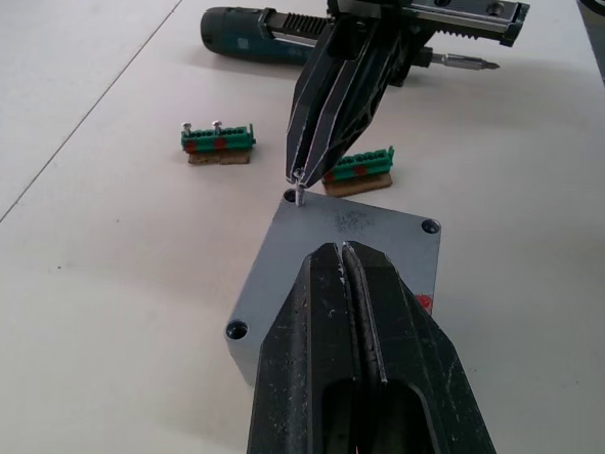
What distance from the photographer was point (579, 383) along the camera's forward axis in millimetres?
186

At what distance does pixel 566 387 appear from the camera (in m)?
0.185

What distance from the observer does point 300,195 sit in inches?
6.64

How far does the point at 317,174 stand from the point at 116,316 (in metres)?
0.138

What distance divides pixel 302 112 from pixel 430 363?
0.121 m

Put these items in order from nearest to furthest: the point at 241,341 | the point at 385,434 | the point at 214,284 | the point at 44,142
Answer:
1. the point at 385,434
2. the point at 241,341
3. the point at 214,284
4. the point at 44,142

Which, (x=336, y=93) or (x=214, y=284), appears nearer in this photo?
(x=336, y=93)

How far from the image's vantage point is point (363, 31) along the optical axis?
0.166 meters

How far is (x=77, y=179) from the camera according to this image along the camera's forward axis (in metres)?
0.275

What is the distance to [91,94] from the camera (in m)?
0.331

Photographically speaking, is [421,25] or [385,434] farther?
[421,25]

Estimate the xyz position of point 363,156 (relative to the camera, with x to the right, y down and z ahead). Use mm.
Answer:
(39, -45, 255)

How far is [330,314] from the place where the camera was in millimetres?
66

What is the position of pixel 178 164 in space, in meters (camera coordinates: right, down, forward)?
(-0.086, -0.043, 0.278)

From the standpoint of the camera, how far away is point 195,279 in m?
0.225

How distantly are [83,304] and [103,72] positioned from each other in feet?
0.749

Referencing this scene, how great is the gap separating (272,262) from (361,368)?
0.339 feet

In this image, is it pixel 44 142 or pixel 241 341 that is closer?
pixel 241 341

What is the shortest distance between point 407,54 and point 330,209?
0.262 ft

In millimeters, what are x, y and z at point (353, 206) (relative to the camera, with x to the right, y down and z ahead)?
(21, -9, 169)

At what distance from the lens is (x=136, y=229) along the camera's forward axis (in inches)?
9.75

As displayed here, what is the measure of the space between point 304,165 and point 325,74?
0.125 feet

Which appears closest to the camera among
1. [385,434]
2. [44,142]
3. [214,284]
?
[385,434]
